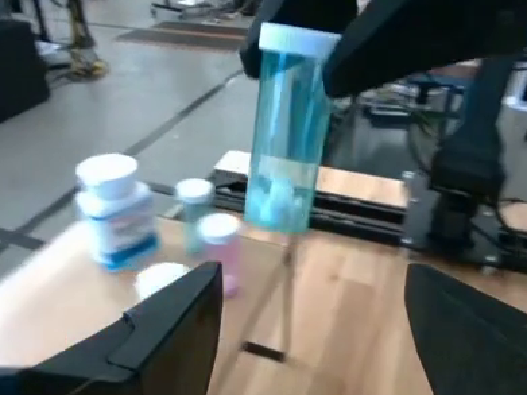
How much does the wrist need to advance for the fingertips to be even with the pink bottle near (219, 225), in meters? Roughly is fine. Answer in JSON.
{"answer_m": 0.18}
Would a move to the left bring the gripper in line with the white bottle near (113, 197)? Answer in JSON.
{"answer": true}
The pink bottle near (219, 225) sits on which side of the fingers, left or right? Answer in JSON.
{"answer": "left"}
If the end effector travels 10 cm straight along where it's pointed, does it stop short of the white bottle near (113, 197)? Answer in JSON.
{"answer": true}
